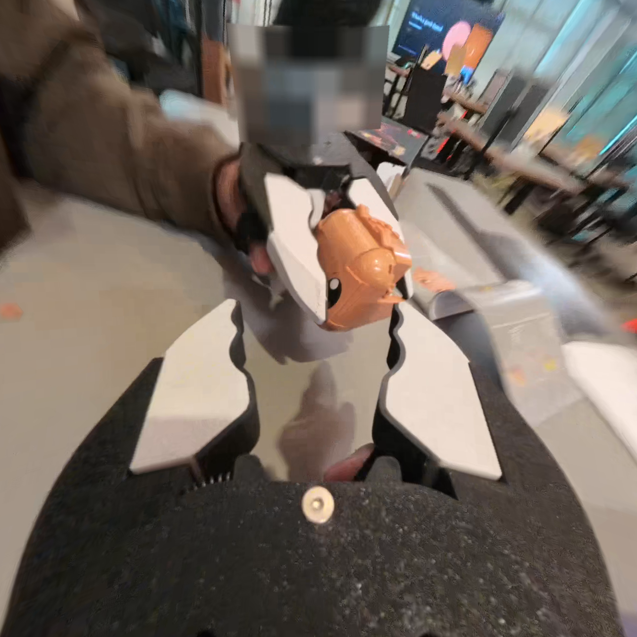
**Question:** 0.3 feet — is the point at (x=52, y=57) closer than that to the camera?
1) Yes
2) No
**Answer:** 2

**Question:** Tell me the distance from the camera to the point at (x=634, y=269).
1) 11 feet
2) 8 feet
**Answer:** 1

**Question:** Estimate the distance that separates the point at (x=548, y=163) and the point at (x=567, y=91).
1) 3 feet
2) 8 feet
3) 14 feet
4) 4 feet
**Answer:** 2

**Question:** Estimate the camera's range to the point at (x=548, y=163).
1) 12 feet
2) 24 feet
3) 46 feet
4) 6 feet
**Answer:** 1

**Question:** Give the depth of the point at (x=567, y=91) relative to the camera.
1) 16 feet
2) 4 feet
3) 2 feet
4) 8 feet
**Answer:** 1

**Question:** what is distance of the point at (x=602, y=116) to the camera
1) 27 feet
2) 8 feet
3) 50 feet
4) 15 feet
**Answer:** 4

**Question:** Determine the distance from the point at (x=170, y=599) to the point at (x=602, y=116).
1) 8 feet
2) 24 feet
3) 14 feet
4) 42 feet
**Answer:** 2

